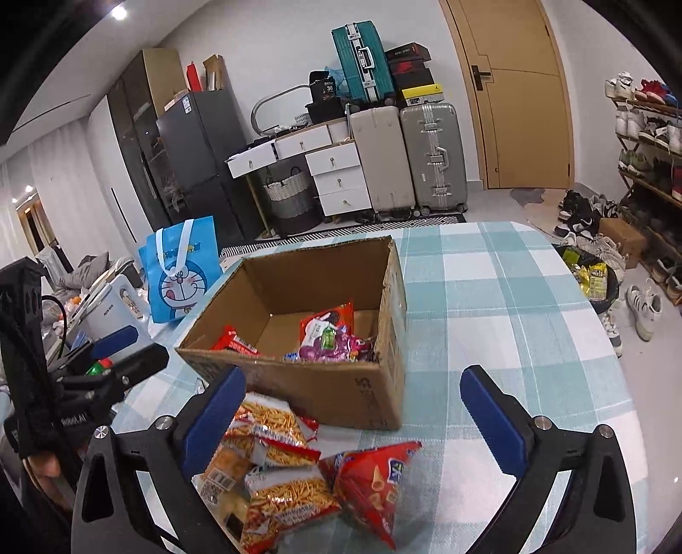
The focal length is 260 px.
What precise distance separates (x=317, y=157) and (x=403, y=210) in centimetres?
68.5

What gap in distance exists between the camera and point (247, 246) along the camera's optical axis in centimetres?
205.7

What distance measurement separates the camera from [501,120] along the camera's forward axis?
1473 millimetres

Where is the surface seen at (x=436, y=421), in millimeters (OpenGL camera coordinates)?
(73, -110, -202)

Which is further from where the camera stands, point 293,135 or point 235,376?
point 293,135

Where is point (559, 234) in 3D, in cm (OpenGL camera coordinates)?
(113.7, 34.1, -108.9)

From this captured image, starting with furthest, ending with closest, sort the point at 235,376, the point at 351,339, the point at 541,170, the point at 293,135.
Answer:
1. the point at 541,170
2. the point at 293,135
3. the point at 351,339
4. the point at 235,376

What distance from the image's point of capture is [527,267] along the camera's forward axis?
325 mm

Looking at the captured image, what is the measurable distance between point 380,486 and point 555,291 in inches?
12.46

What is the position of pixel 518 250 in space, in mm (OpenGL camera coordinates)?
(272, 75, -364)

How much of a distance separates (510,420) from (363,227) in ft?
5.752

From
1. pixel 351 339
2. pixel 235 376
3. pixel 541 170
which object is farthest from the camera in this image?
pixel 541 170

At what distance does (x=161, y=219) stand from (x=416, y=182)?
2.594 metres

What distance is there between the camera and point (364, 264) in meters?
0.281

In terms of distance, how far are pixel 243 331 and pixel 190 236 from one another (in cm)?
41.5

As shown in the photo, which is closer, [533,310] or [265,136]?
[533,310]

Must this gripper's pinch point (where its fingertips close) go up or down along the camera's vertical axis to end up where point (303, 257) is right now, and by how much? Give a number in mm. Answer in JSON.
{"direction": "up", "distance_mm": 80}

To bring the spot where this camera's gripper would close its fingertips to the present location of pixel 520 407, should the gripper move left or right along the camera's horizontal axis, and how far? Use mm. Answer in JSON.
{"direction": "right", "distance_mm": 56}

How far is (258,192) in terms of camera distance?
2.005 metres

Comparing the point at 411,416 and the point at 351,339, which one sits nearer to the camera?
the point at 411,416

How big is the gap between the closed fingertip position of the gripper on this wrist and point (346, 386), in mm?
40

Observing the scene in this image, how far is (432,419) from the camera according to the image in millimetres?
204

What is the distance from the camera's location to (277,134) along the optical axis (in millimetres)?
1583

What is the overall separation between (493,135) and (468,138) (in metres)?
0.222

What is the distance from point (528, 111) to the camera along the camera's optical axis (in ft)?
4.388

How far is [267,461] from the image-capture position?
142mm

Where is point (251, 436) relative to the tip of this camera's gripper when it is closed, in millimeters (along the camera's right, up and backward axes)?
(-65, -52, -9)
